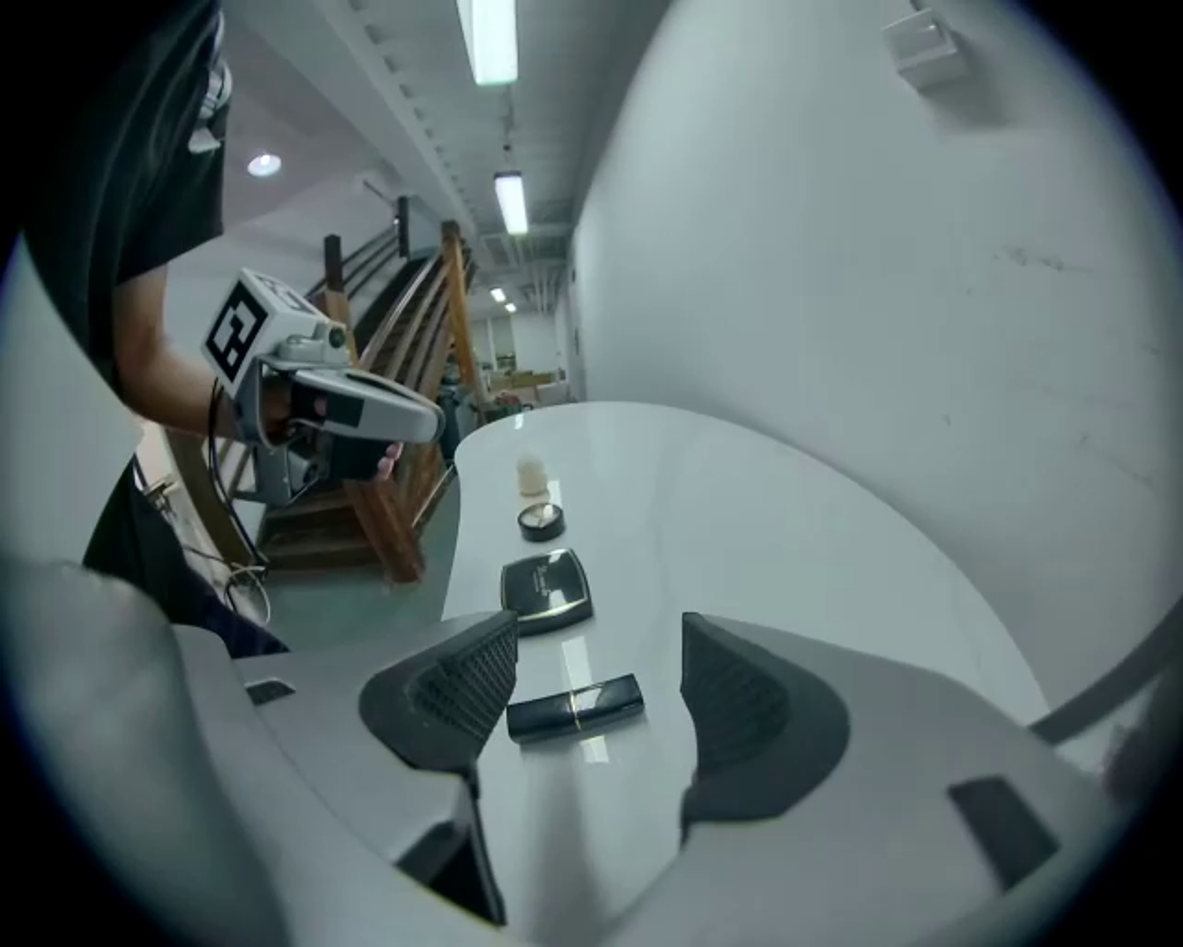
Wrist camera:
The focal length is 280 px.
[request] Need the farther of the square compact and the lipstick tube from the camera.
1) the square compact 2) the lipstick tube
[reply] 1) the square compact
[request] gripper aperture needed for the square compact?
1) 1.3 in 2) 2.6 in
[reply] 2) 2.6 in
